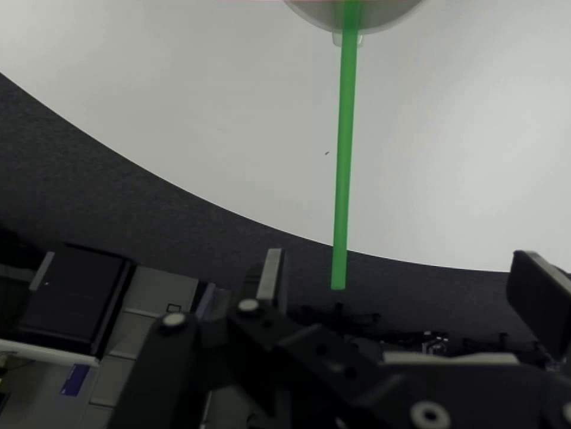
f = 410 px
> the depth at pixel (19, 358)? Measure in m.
Roughly 3.197 metres
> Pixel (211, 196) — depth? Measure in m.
Roughly 0.605 metres
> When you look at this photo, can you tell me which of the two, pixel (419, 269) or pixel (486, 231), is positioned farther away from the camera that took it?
Pixel (419, 269)
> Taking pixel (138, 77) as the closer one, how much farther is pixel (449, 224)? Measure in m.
Roughly 0.136 metres
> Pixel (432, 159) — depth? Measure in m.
Roughly 0.444 metres
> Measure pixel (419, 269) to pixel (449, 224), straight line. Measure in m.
Roughly 2.006 metres
